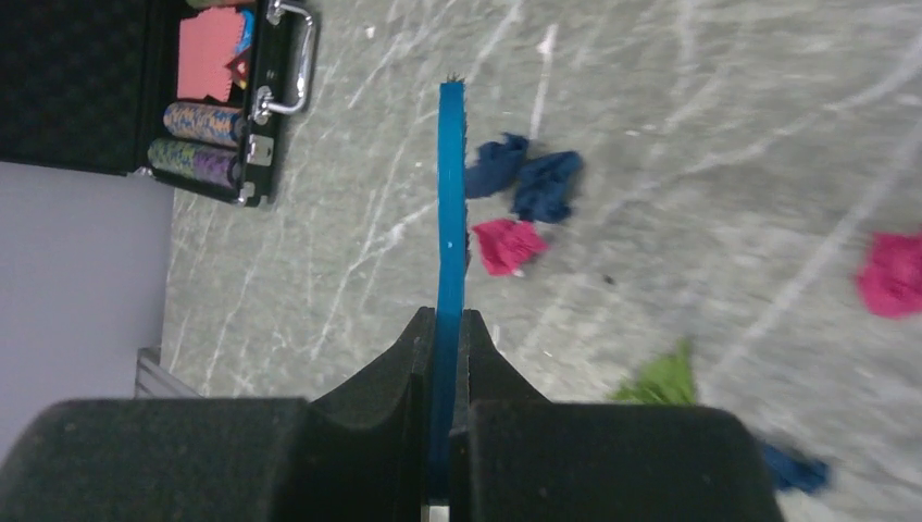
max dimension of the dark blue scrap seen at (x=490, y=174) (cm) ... 5.0
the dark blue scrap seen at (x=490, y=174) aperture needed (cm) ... 3.0
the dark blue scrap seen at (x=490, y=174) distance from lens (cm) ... 32.7
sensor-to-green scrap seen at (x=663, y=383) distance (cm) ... 28.6
